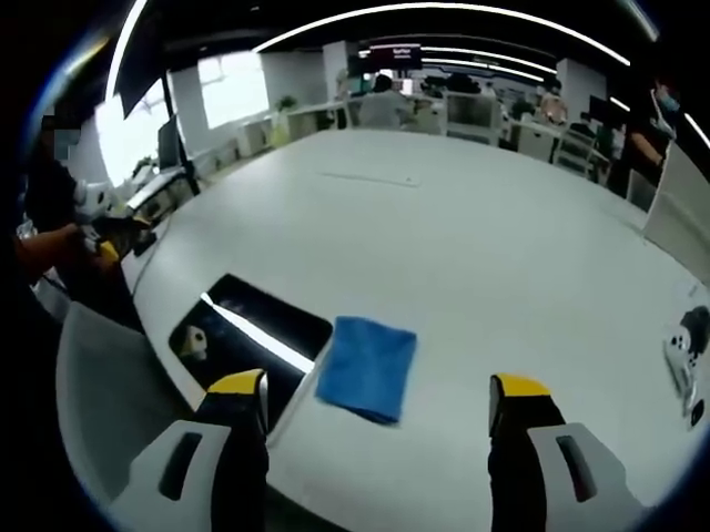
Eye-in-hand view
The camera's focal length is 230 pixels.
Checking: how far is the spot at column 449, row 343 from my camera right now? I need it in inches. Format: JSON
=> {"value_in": 9.2}
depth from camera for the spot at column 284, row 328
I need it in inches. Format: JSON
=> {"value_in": 10.1}
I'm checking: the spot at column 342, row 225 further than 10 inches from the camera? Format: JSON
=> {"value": true}
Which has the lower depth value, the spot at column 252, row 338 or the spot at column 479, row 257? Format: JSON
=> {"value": "spot at column 252, row 338"}
